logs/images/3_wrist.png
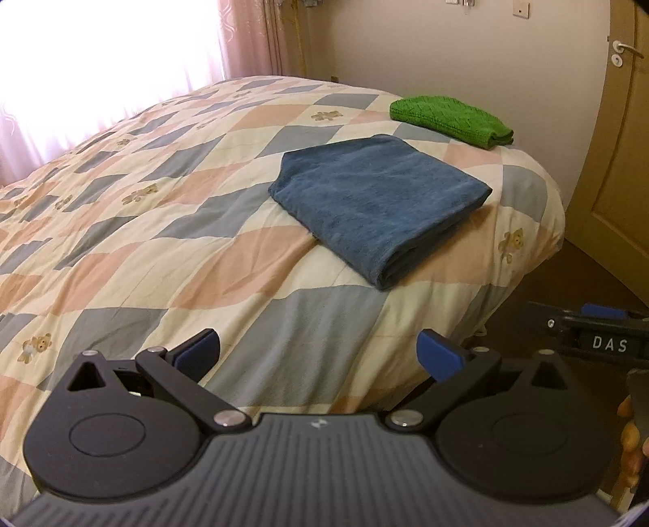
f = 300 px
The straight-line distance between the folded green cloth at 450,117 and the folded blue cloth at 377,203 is 39.5 centimetres.
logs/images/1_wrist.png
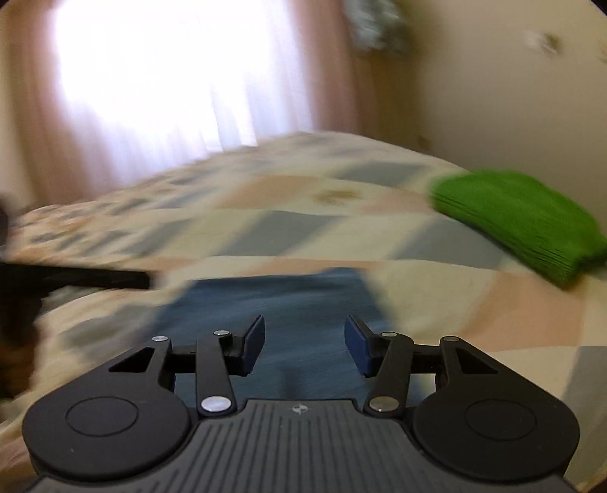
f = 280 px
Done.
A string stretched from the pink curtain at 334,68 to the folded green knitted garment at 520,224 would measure 177.0 centimetres.
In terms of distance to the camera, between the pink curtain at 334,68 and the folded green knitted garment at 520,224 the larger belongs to the pink curtain.
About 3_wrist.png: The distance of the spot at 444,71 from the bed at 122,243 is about 168.8 centimetres.
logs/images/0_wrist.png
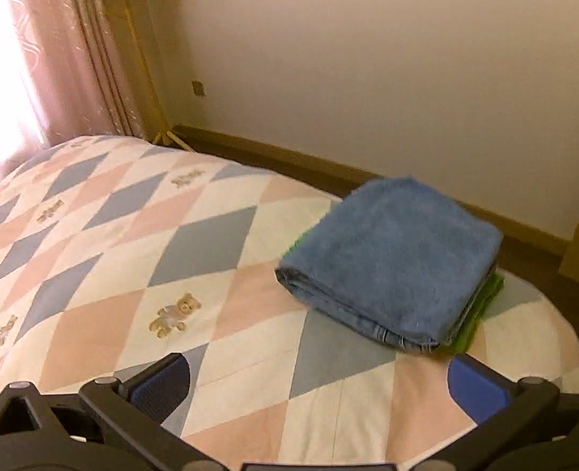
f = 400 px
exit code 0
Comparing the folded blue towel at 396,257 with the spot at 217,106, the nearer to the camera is the folded blue towel at 396,257.
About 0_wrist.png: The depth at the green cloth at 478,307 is 44.6 centimetres.
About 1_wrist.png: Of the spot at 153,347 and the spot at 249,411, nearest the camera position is the spot at 249,411.
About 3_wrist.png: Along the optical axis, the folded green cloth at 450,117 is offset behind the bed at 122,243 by 19.2 centimetres.
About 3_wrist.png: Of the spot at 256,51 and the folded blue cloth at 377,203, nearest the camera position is the folded blue cloth at 377,203.
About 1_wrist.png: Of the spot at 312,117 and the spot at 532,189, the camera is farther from the spot at 312,117.
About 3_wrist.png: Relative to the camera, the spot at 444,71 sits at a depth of 133.3 centimetres.
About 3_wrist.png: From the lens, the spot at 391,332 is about 28.9 centimetres away.
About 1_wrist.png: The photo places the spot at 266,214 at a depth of 45.3 centimetres.
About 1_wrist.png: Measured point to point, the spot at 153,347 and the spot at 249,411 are 4.6 centimetres apart.
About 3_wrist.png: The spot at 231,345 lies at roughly 26.9 centimetres from the camera.
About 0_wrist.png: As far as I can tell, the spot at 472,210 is 138.3 centimetres from the camera.
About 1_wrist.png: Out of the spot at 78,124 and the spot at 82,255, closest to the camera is the spot at 82,255.
